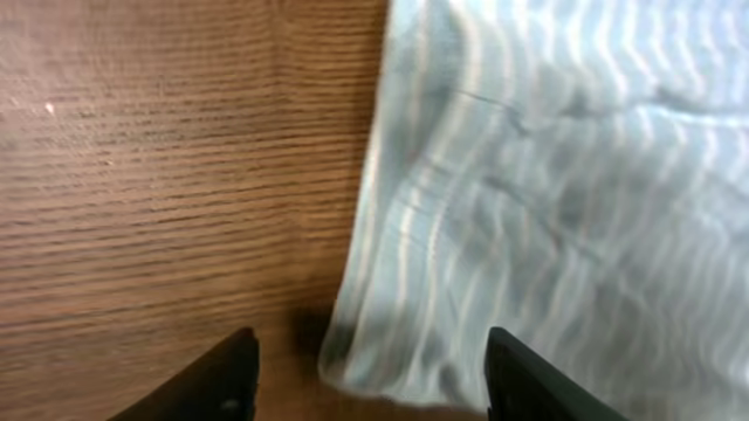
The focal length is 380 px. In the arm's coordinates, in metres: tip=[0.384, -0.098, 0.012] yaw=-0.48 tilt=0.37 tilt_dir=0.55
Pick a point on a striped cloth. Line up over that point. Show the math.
Striped cloth: pixel (552, 215)
Going straight down, the gripper lands at: (356, 307)
Gap right in the picture ≈ 0.067 m
Gap up in the picture ≈ 0.028 m
Picture right, in the arm's axes = (cos(yaw), sin(yaw)) = (cos(-0.48), sin(-0.48)) = (0.887, -0.462)
Picture up, in the arm's axes = (-sin(yaw), cos(yaw)) = (0.462, 0.887)
Move = gap right · picture right + gap up · picture up = 0.067 · (0.887, -0.462) + 0.028 · (0.462, 0.887) = (0.072, -0.006) m
Goal = tip + move = (0.384, -0.098) + (0.072, -0.006) = (0.456, -0.104) m
Length of the move = √(0.072² + (-0.006)²) = 0.072 m
Lined up before moving (within 0.02 m)? 0.072 ≥ 0.02, so no
